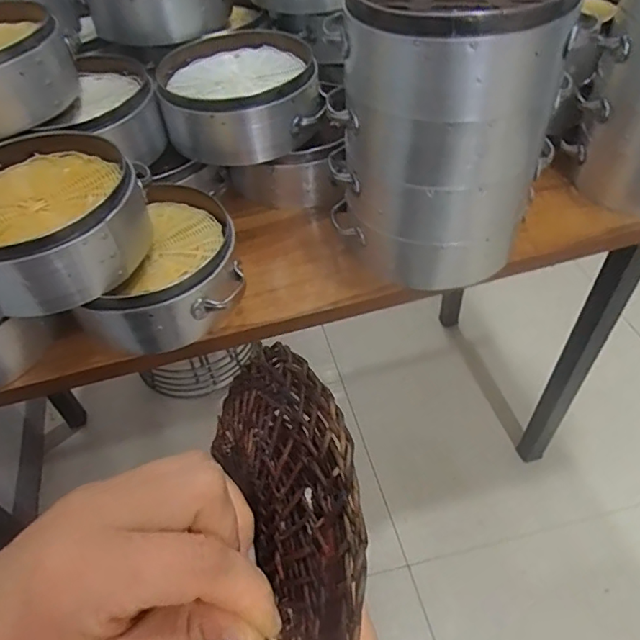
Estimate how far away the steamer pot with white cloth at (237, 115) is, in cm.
66.4
